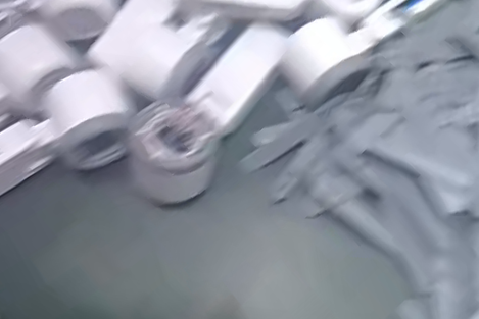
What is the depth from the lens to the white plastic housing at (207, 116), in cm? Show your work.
Edges: (264, 23), (153, 201)
True size across the view ≈ 16.0 cm
Apparent size = √((264 - 153)² + (201 - 23)²) = 210 px
Focal length ≈ 590 px
Distance from the camera = focal length × true size / apparent size = 590 × 16.0 / 210 = 45.0 cm
